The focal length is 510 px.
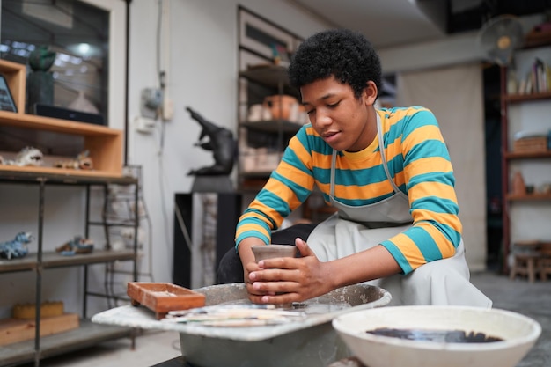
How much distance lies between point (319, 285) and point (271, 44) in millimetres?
3886

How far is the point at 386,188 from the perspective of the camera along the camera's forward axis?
4.65ft

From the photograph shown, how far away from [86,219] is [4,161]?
0.66 m

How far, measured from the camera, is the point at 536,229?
5559 millimetres

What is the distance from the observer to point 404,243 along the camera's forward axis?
1149 millimetres

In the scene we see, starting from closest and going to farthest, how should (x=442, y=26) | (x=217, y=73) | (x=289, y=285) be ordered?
(x=289, y=285) < (x=217, y=73) < (x=442, y=26)

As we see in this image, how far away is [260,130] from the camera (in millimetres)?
4531

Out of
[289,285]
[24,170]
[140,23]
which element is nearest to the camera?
[289,285]

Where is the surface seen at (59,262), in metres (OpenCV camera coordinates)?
(-1.01, 0.37, 2.38)

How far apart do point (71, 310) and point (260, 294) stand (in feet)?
7.27

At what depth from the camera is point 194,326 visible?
2.64 feet

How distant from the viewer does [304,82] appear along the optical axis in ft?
4.28

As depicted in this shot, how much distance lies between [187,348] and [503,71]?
5616 millimetres

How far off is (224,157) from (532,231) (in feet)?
12.7

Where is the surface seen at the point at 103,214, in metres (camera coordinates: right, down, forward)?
(-1.03, 0.18, 3.04)

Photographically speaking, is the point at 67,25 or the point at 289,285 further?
the point at 67,25

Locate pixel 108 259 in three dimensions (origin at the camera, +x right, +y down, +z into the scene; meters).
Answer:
(-0.86, 0.39, 2.63)

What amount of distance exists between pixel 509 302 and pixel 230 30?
3.02 metres

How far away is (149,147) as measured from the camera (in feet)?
11.2

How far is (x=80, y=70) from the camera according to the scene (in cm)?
296

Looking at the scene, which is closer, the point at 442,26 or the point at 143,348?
the point at 143,348

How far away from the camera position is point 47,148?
2.73 meters
